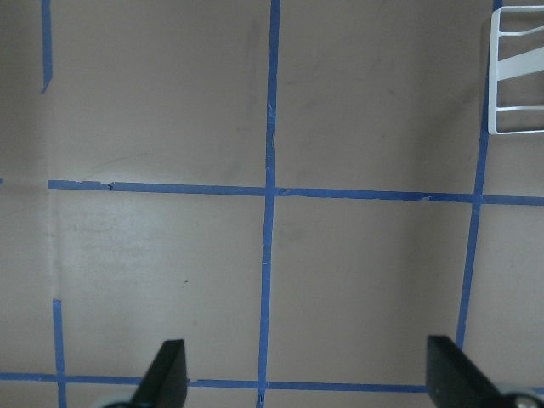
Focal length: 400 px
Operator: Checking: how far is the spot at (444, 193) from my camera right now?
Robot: 0.453 meters.
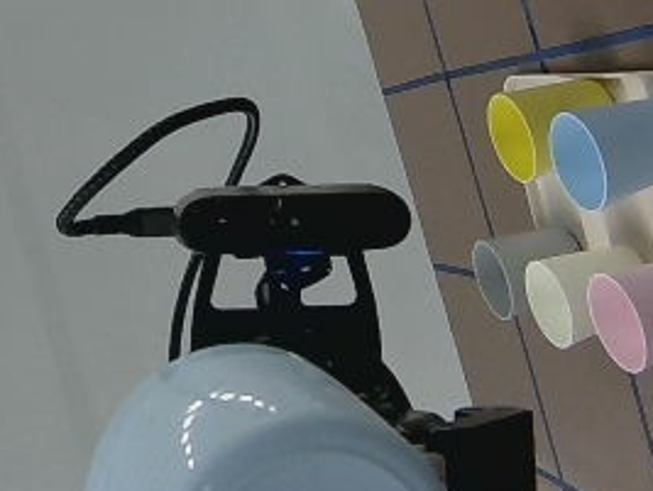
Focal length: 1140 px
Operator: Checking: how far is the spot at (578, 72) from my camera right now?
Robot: 0.982 meters.
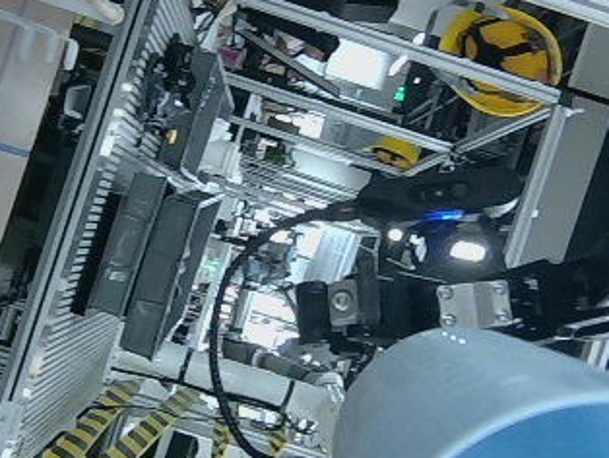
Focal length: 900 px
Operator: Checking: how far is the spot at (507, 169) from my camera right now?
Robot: 0.490 meters.
